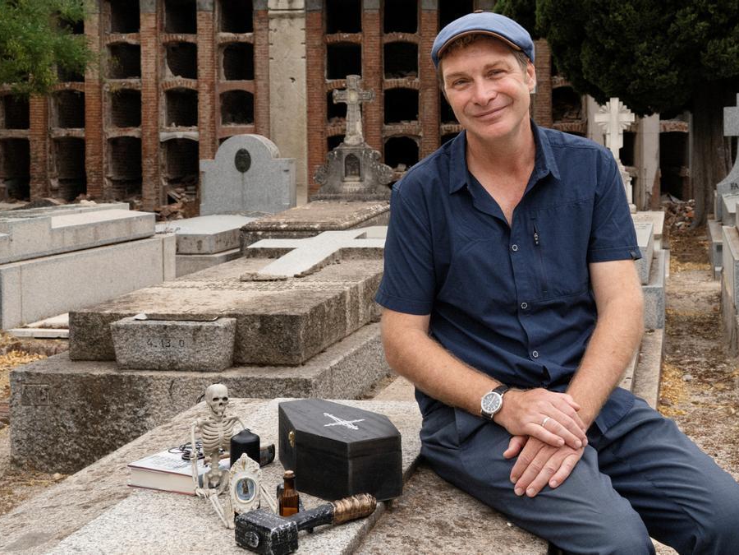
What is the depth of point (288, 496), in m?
2.19
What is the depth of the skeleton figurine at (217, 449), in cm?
243.0
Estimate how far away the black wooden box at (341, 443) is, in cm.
231.2
